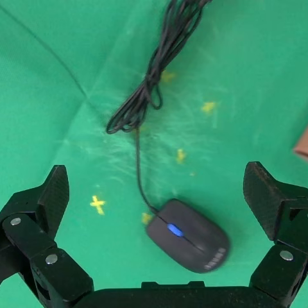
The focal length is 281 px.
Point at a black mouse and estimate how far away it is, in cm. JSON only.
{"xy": [188, 236], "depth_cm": 31.4}
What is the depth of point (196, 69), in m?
0.277
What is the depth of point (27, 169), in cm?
26.6
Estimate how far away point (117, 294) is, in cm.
6.8
